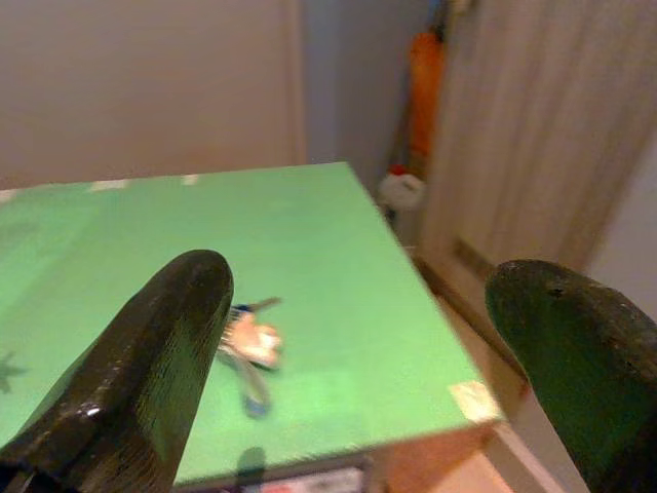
Measured from the camera, the farther of the keys at (249, 349) and the spot at (395, 290) is the spot at (395, 290).
Depth-wise, the spot at (36, 128) exceeds the spot at (183, 344) by eighty-one centimetres.
The depth of the spot at (592, 283) is eight centimetres.
